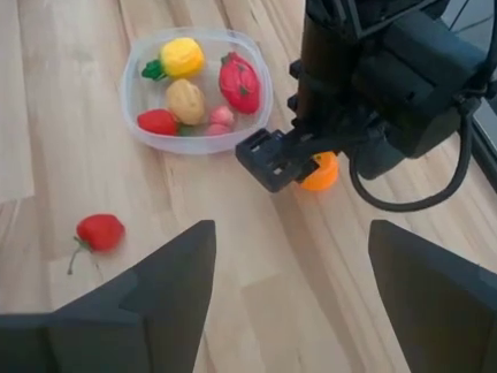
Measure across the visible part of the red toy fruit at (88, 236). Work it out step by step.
Physical size ≈ 3.3 cm
Edge pixels: (80, 222), (97, 251)
Size in the image = √((97 - 80)² + (251 - 222)²) = 34 px
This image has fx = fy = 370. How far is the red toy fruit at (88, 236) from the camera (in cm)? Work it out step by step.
Depth = focal length × physical size / size in the image = 370 × 3.3 / 34 = 35.9 cm
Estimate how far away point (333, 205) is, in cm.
44.2
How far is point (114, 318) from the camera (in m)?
0.055
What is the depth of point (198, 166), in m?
0.443
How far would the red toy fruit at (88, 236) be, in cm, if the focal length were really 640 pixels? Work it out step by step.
Depth = focal length × physical size / size in the image = 640 × 3.3 / 34 = 62.1 cm
